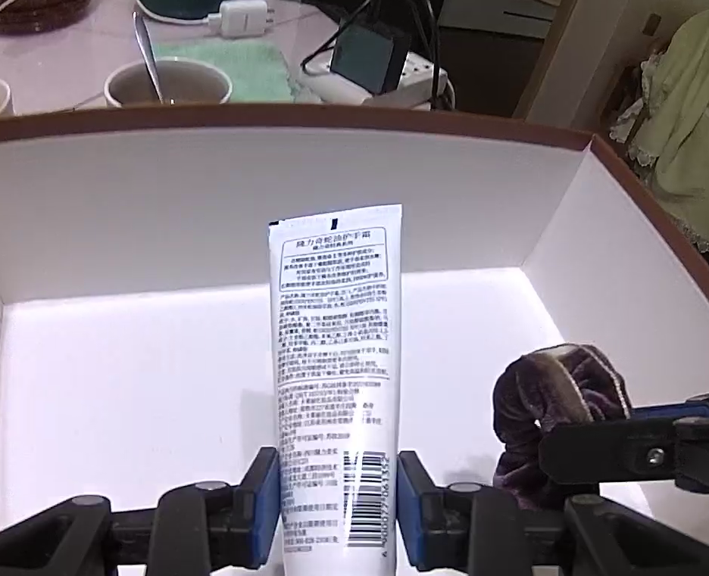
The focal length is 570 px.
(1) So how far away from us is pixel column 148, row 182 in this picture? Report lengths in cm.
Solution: 24.5 centimetres
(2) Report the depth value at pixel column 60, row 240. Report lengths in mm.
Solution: 250 millimetres
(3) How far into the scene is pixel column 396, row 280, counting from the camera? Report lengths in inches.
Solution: 6.4 inches
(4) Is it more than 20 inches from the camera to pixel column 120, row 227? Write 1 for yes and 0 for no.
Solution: 0
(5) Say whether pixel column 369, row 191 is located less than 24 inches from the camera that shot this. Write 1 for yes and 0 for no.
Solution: 1
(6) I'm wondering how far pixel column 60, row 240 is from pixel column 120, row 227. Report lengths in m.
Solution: 0.031 metres
